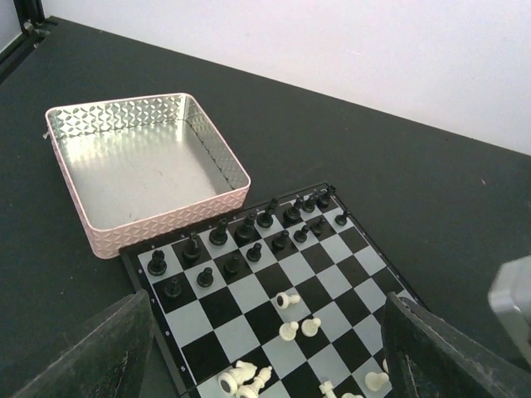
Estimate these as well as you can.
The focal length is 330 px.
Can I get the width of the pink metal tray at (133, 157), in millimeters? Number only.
178
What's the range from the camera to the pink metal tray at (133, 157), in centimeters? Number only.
39.6
